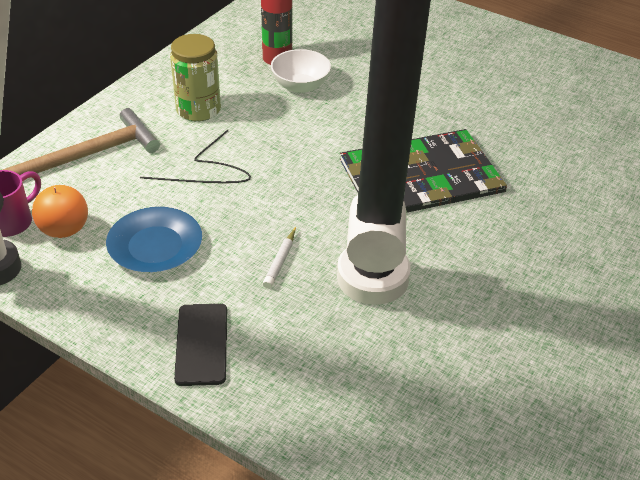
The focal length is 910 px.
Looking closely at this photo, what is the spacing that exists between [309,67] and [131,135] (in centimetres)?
38.4

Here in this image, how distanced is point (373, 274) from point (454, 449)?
0.29 m

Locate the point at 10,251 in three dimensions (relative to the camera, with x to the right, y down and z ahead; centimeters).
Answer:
(-46.0, 1.7, 135.6)

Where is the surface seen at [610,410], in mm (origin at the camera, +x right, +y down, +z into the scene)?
(386, 226, 1212)

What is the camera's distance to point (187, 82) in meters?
1.59

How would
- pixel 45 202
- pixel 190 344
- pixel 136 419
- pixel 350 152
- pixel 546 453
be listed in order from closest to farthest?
pixel 546 453, pixel 190 344, pixel 45 202, pixel 350 152, pixel 136 419

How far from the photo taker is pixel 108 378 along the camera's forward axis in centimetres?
124.6

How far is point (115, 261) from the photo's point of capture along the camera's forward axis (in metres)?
1.37

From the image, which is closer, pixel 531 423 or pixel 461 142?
pixel 531 423

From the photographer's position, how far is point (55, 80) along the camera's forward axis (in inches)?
75.70

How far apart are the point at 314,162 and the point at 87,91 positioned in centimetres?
70.1

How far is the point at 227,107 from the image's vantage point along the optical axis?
1690 mm

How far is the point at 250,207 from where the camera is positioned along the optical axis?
1490 mm

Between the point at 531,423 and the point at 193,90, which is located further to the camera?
the point at 193,90

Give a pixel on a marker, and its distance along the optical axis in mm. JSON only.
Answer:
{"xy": [279, 261], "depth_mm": 1380}

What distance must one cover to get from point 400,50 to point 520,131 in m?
0.65

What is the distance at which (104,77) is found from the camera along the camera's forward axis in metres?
2.05

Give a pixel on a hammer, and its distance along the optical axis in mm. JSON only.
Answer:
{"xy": [94, 145], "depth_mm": 1566}

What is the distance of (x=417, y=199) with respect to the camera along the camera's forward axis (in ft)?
4.89
